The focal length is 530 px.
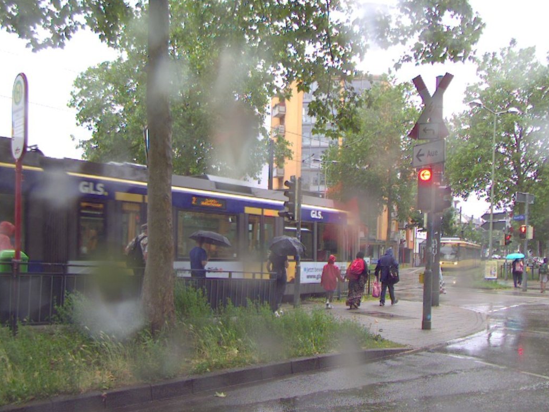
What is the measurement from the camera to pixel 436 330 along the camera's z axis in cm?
1032

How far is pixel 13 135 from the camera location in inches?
283

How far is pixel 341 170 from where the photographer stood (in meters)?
56.2

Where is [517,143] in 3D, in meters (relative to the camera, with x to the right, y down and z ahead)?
(19.49, -4.77, 45.32)

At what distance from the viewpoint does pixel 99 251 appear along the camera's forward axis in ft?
35.7

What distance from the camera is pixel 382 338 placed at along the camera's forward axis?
8.62 meters

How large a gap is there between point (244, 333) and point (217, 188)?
7.11m

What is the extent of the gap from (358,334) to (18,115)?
20.1ft

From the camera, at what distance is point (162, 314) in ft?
22.0

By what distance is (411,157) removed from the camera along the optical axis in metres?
11.4

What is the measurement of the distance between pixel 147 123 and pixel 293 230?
788cm

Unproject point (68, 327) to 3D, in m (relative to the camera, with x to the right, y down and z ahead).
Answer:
(-2.46, 1.39, 6.00)

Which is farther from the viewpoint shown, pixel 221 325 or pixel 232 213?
pixel 232 213

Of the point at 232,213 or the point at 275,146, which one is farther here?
the point at 275,146

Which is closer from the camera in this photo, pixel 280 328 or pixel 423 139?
pixel 280 328

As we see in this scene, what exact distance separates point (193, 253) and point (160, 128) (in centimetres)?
380

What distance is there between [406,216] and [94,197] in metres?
6.49

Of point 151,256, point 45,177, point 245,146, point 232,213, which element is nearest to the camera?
point 151,256

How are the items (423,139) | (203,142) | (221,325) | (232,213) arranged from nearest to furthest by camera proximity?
(221,325) → (423,139) → (232,213) → (203,142)

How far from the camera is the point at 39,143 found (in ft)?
33.5

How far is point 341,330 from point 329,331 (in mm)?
397

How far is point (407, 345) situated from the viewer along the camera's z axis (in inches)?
332

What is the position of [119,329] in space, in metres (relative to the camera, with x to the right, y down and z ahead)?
(-1.98, 1.52, 6.48)
